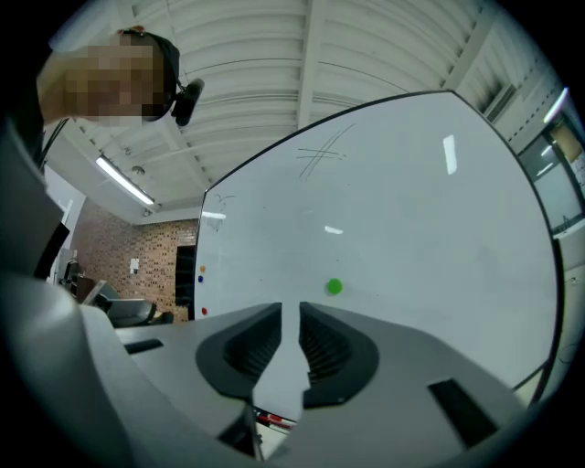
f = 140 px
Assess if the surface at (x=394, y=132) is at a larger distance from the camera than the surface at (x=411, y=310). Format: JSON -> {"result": true}
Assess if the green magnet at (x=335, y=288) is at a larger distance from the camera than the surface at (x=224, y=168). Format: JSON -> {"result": false}
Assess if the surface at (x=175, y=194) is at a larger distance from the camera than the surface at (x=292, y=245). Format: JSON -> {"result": true}
